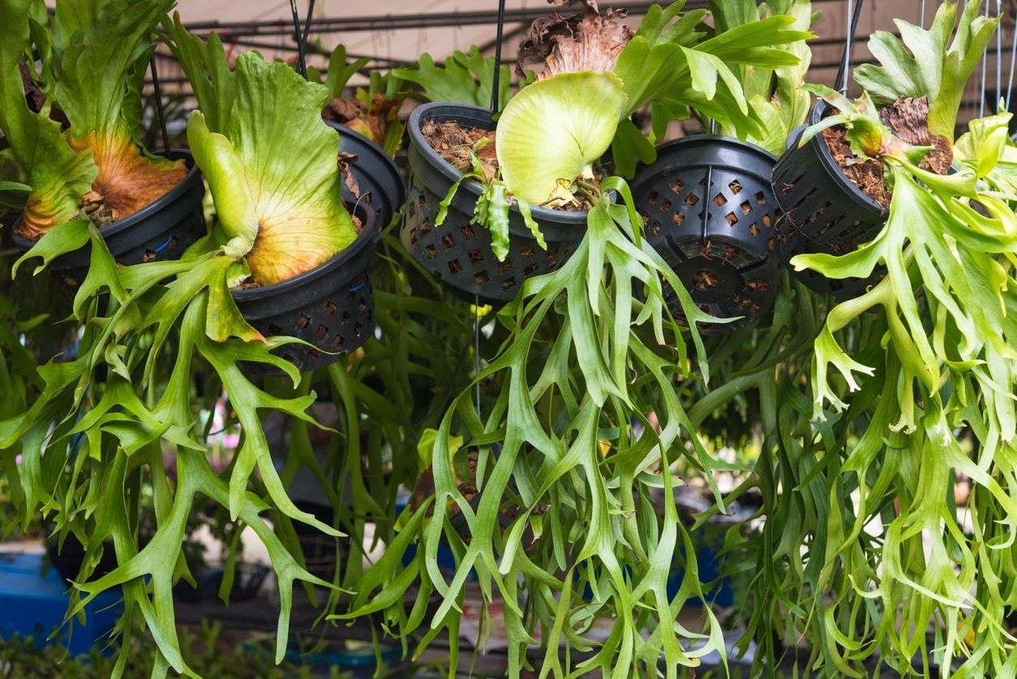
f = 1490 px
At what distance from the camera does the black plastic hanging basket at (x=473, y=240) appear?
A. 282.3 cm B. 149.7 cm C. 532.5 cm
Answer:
B. 149.7 cm
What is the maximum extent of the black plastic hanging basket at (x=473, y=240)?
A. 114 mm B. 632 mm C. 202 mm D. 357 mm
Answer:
C. 202 mm
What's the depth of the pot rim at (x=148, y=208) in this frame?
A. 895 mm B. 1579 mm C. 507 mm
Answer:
B. 1579 mm
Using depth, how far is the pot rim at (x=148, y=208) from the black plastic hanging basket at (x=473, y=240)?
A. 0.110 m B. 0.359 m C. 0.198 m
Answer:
B. 0.359 m
